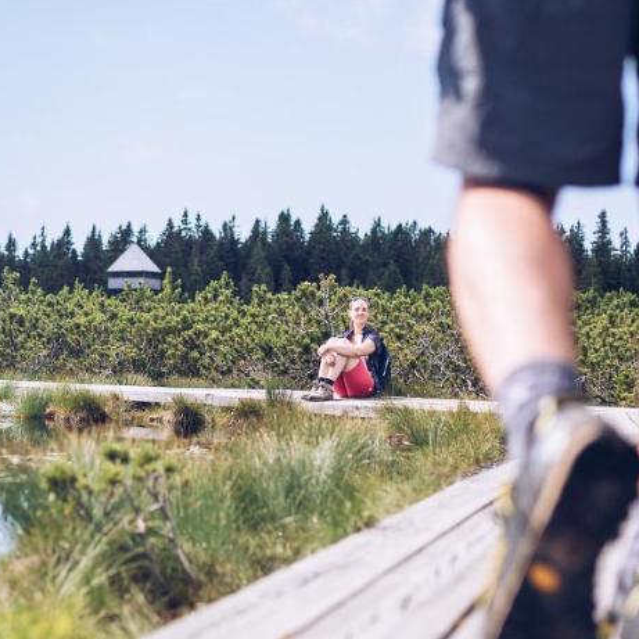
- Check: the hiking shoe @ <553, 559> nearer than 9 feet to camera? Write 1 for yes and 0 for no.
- 1
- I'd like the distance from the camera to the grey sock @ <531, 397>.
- about 5.2 feet
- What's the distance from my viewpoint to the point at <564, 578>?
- about 4.9 feet
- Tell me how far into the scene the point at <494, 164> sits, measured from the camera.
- about 5.6 feet
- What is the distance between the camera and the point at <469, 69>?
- about 5.6 feet
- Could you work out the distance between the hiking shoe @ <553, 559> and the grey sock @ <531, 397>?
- about 0.6 feet
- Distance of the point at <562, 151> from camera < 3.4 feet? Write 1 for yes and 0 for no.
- 0
